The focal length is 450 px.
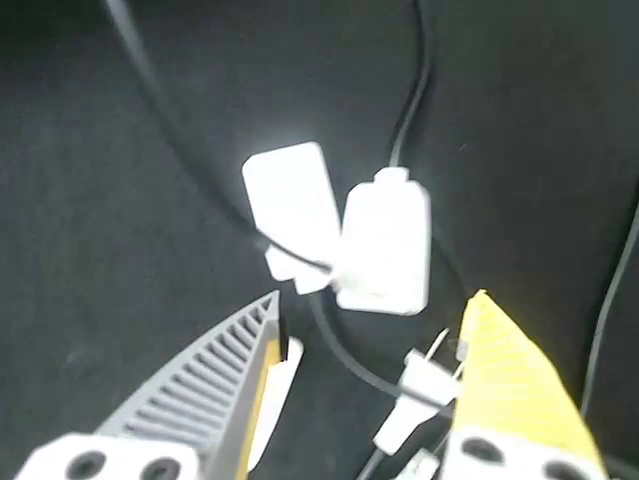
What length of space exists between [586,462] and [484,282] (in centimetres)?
11.3

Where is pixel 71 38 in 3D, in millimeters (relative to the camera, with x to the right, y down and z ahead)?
(-100, -83, 193)

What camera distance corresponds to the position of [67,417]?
0.18 meters

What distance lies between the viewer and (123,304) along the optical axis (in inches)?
7.18

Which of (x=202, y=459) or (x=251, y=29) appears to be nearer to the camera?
(x=202, y=459)

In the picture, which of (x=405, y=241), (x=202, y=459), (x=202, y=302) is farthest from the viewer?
(x=202, y=302)

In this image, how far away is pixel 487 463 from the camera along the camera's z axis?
0.235 feet

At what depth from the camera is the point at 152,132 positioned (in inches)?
7.42

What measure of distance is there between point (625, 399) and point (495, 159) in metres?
0.10

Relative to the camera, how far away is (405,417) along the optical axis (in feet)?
0.56

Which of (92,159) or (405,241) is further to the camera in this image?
(92,159)

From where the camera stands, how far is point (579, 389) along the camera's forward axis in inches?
6.89

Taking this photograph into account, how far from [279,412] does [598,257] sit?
0.14 metres

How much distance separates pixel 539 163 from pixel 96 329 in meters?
0.19

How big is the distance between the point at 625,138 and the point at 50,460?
215mm

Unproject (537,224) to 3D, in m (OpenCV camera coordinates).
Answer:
(0.091, -0.004, 0.181)

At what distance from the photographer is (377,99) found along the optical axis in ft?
0.62

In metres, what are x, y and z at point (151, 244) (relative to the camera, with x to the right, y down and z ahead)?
(-0.063, 0.004, 0.184)

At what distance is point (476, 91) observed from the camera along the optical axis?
0.614ft

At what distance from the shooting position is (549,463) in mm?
70

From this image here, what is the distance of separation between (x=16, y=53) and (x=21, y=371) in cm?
13.2

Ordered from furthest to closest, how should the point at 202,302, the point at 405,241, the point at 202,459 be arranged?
the point at 202,302 → the point at 405,241 → the point at 202,459
